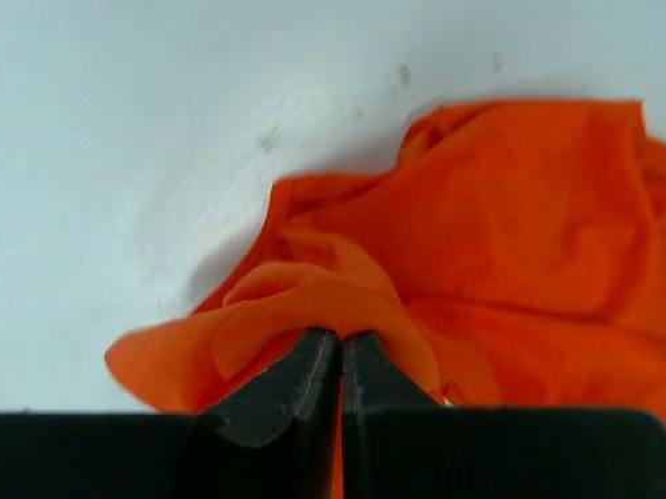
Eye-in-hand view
[INFO] distance camera to point <186, 102> (inches): 13.0
[INFO] point <491, 43> distance to camera (inches): 12.9
[INFO] estimated 3D distance, point <270, 83> to point <625, 186> (inches): 9.3
[INFO] point <120, 294> camera depth (inches): 13.8
